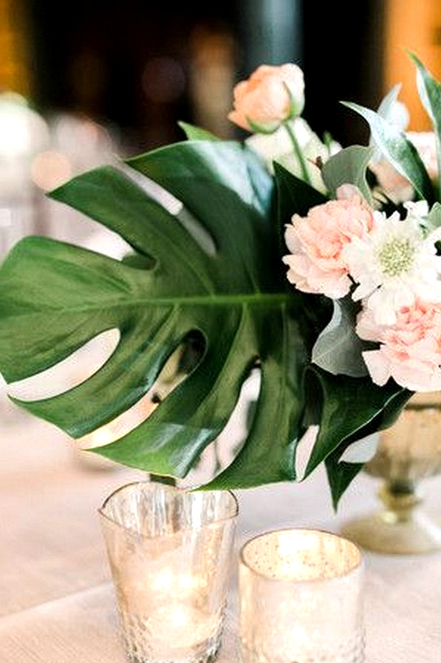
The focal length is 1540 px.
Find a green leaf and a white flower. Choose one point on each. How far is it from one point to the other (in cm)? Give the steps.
Green leaf: at (351, 469), depth ≈ 93.7 cm
White flower: at (287, 154), depth ≈ 98.9 cm
Difference in the image plane ≈ 20.1 cm
Depth difference = 98.9 − 93.7 = 5.2 cm
Straight-line distance = √(difference in the image plane² + depth difference²) = √(20.1² + 5.2²) = 20.8 cm
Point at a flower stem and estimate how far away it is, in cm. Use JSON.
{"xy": [298, 154], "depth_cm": 97.6}
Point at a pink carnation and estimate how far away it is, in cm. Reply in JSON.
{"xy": [326, 244], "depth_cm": 85.7}
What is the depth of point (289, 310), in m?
0.959
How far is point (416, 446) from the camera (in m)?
1.024
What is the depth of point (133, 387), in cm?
92.3
